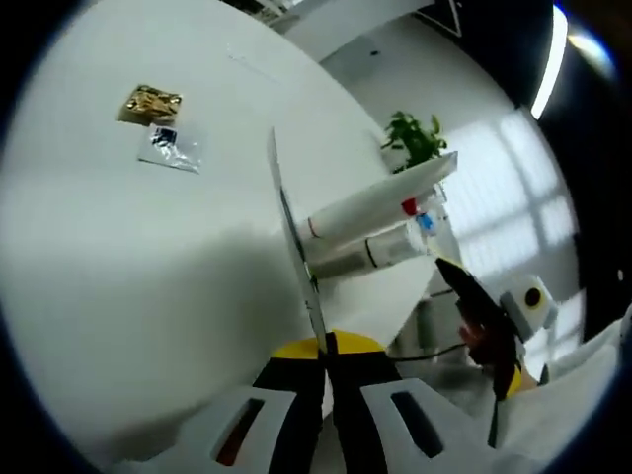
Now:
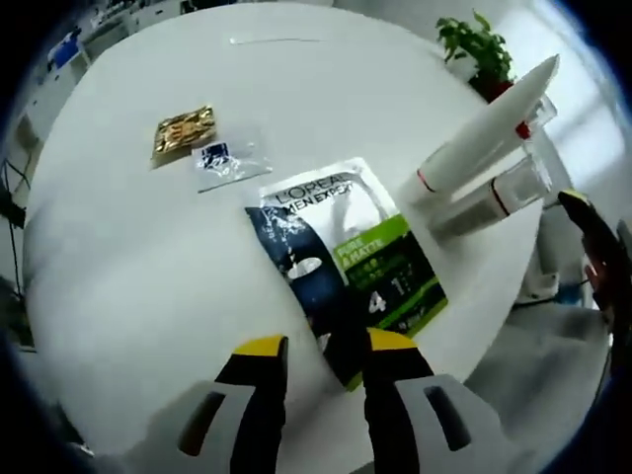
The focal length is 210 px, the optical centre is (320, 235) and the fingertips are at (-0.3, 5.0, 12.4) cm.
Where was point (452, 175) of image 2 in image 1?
[337, 227]
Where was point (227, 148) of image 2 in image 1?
[176, 137]
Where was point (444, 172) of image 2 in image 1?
[331, 223]
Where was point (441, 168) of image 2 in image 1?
[329, 219]
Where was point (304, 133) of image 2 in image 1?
[236, 157]
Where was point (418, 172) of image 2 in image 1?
[308, 219]
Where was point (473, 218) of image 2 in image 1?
[345, 265]
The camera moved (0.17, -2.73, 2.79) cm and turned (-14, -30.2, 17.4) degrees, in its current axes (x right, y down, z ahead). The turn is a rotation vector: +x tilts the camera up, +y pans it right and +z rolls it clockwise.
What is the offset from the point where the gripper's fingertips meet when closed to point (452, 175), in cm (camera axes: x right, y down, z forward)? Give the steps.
In image 1: (337, 227)
Lens distortion: too large to triangulate
Depth ≈ 13.4 cm
Right of the camera ≈ 10.3 cm
Down from the camera ≈ -4.7 cm
From the fingertips = (right, down, depth) - fingertips = (10.3, -4.7, 13.4) - (-0.3, 5.0, 12.4) = (10.6, -9.7, 1.0) cm
Would the fingertips close on that exact spot? no
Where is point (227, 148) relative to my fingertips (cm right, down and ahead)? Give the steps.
In image 1: (176, 137)
Lens distortion: too large to triangulate
Depth ≈ 15.8 cm
Right of the camera ≈ -8.0 cm
Down from the camera ≈ -7.6 cm
From the fingertips = (right, down, depth) - fingertips = (-8.0, -7.6, 15.8) - (-0.3, 5.0, 12.4) = (-7.7, -12.6, 3.4) cm
Would the fingertips close on that exact spot? no
